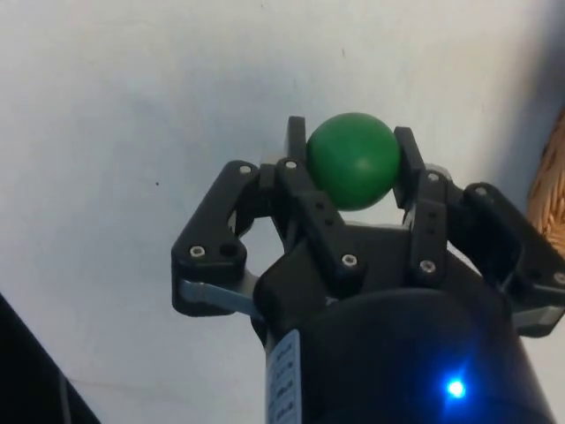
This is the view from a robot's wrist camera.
How far away does the point at (89, 350) sit from the point where this was shot?

~0.546 metres

How far back from the lens is the point at (46, 410)?

~0.632 metres

Quick one: depth of the point at (63, 247)?

~0.451 metres

Next: the point at (25, 316) or the point at (330, 41), which is closer to the camera?

the point at (330, 41)

